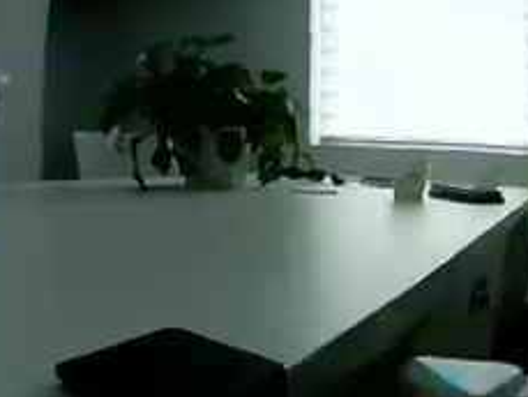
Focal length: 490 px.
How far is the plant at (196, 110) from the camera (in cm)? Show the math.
True size ≈ 38.9 cm
Opposite edges: (104, 114), (293, 107)
Size in the image = √((293 - 104)² + (114 - 107)²) = 189 px
Distance from the camera = focal length · true size / size in the image = 490 · 38.9 / 189 = 100.9 cm
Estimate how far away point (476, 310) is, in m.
0.447
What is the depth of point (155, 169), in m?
1.083
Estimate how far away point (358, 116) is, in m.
2.449
